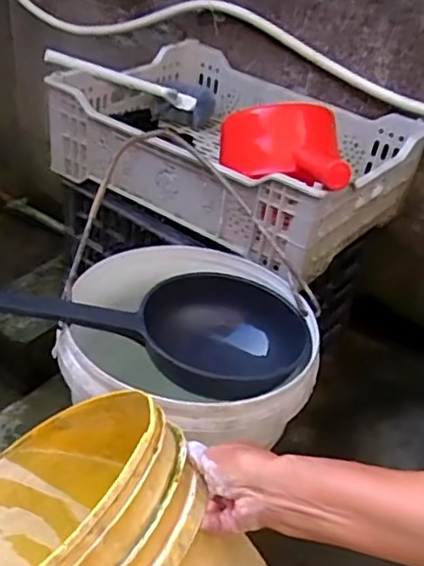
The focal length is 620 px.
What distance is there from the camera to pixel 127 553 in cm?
41.4

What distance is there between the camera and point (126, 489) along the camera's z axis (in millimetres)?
428

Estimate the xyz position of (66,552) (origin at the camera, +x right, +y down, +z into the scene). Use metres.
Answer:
(-0.097, 0.180, 0.390)

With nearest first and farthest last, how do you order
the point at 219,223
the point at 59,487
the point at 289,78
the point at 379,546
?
1. the point at 379,546
2. the point at 59,487
3. the point at 219,223
4. the point at 289,78

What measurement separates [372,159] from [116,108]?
18.68 inches

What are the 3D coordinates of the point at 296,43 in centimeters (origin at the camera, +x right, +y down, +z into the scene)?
(15.0, -42.2, 119.3)

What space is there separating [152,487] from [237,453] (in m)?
0.07

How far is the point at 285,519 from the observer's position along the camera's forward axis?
420mm

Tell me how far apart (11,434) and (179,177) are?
1.654 feet

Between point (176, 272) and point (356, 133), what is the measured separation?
0.50 metres

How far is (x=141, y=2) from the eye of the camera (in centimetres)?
134.4

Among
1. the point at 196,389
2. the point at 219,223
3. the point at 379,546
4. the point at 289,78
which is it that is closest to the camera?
the point at 379,546

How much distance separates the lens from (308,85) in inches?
47.96

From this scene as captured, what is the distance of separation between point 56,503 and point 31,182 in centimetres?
138.3

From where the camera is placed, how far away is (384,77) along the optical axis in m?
1.14

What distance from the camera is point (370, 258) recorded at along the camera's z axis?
125.0 cm

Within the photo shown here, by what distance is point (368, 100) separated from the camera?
1164 mm

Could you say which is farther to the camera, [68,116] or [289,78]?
[289,78]

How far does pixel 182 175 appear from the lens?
3.199ft

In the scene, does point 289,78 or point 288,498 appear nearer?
point 288,498

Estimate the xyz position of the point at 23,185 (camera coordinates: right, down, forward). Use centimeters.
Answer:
(-57.1, -28.6, 190.4)

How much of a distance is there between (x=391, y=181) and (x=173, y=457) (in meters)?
0.73

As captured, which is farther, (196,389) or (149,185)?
(149,185)
